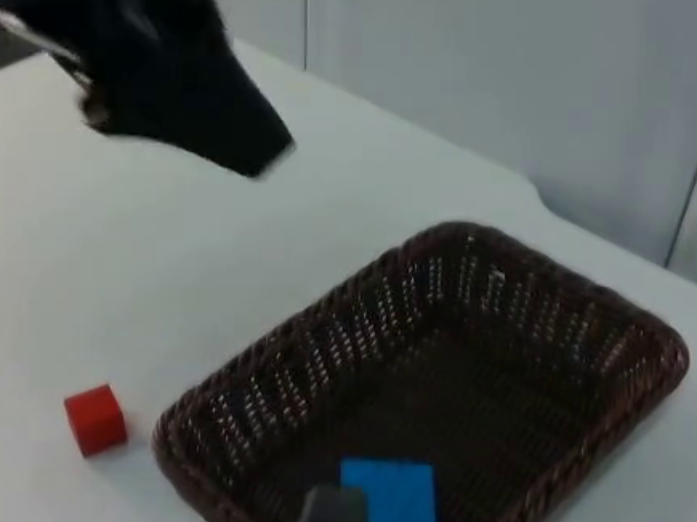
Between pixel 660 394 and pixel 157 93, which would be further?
pixel 660 394

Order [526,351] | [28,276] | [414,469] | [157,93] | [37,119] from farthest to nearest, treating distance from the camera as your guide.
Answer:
1. [37,119]
2. [28,276]
3. [526,351]
4. [414,469]
5. [157,93]

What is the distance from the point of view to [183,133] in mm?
324

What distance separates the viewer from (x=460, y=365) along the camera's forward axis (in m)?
0.668

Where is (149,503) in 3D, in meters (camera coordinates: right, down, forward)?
(-0.119, 0.146, 0.579)

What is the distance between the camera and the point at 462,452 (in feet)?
2.000

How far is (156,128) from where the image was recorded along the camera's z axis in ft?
1.039

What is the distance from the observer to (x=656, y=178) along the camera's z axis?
774 millimetres

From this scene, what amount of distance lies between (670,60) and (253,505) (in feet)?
1.414

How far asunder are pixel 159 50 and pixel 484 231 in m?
0.401

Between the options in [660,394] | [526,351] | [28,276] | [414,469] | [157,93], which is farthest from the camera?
[28,276]

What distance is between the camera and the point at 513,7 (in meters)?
0.786

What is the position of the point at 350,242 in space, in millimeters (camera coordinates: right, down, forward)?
(1, -15, 784)

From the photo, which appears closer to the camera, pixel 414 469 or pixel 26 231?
pixel 414 469

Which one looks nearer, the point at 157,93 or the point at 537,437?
the point at 157,93

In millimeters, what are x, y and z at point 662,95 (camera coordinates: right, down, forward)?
(230, -121, 736)

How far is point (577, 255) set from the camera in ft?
2.567

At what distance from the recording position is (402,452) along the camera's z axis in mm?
606

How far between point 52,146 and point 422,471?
51.4 cm

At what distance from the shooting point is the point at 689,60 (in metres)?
0.707

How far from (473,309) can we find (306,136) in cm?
28.9

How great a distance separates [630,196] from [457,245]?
0.193m

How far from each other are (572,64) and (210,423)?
1.358 ft
